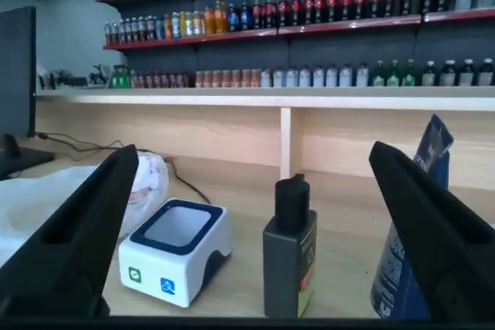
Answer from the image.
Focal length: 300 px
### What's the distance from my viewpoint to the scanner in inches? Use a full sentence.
From the look of it, the scanner is 12.5 inches from the camera.

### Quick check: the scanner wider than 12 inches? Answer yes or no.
no

